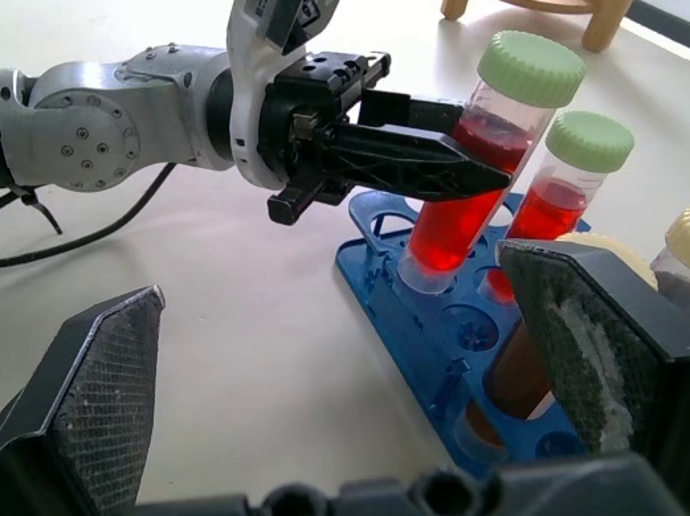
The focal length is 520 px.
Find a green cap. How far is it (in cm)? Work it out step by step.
Location: (527, 68)
Endpoints: (486, 49), (576, 89)
Apparent span = sqrt((576 - 486)^2 + (89 - 49)^2) = 98 px
True span: about 3.4 cm
Depth = focal length * true span / apparent span = 520 * 3.4 / 98 = 18.0 cm
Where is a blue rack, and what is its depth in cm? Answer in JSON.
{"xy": [443, 339], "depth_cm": 24.1}
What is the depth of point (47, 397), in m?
0.07
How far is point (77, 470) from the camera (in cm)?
6.4
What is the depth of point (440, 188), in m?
0.21
